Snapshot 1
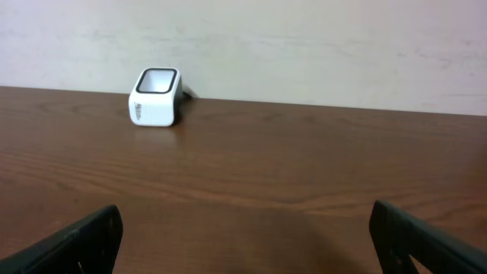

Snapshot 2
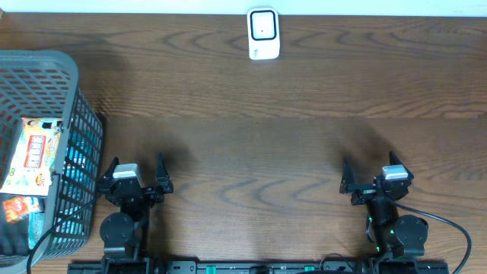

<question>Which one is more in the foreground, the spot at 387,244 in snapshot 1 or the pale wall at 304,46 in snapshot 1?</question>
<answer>the spot at 387,244 in snapshot 1</answer>
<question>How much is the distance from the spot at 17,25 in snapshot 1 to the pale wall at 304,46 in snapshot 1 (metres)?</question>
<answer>approx. 0.66 metres</answer>
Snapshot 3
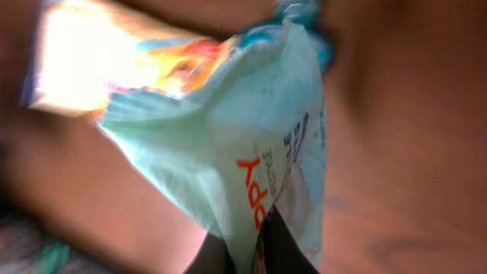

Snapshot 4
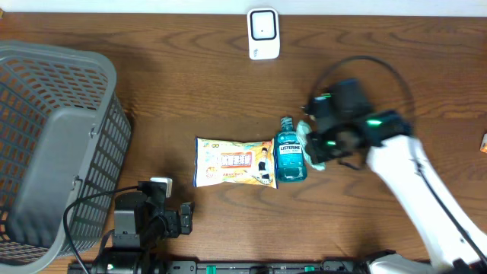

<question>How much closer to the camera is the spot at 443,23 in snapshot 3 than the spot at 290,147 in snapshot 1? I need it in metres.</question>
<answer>0.26 metres</answer>
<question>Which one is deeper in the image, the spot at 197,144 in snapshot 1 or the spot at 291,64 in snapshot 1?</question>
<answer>the spot at 291,64 in snapshot 1</answer>
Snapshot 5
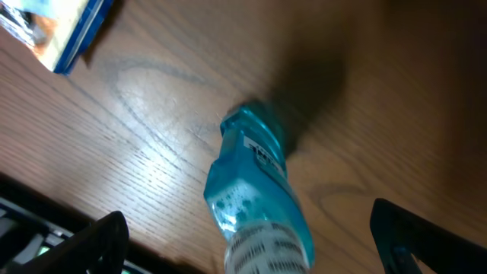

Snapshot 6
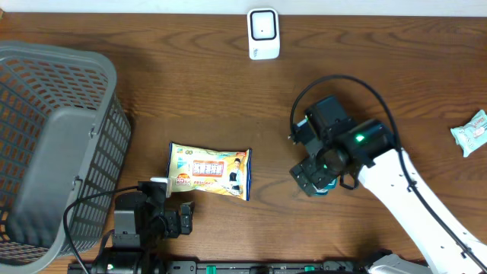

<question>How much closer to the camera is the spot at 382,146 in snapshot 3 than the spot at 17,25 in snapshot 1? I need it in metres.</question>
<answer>0.36 metres</answer>
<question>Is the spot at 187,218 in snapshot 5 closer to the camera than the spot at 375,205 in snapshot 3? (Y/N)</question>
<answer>N</answer>
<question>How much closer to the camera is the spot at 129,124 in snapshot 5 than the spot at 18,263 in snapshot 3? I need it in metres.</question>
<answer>0.11 metres</answer>
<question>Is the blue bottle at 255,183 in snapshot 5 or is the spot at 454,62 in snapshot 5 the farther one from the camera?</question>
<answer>the spot at 454,62 in snapshot 5</answer>
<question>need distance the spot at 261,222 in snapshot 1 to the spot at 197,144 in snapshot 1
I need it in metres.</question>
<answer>approx. 0.20 metres</answer>
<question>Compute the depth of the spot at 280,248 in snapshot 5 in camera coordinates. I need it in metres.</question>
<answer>approx. 0.09 metres</answer>
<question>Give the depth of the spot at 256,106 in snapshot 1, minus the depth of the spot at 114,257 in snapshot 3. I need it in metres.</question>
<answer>0.23 metres</answer>
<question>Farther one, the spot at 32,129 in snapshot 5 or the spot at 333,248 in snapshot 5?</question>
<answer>the spot at 333,248 in snapshot 5</answer>
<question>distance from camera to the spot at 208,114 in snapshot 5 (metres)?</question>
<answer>approx. 0.23 metres</answer>
